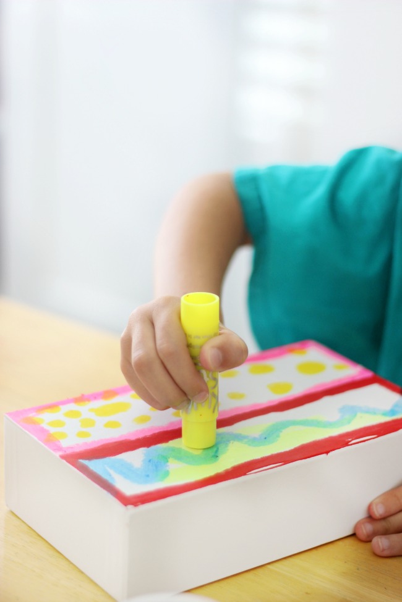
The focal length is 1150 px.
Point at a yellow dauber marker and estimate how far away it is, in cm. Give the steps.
Location: (196, 337)
Endpoints: (200, 292), (200, 448)
Size in the image = 448 - 292 = 156 px
Actual size: about 12.0 cm
Depth = focal length * actual size / size in the image = 1150 * 12.0 / 156 = 88.5 cm
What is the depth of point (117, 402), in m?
0.968
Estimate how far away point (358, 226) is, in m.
1.241
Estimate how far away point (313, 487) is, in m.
0.898
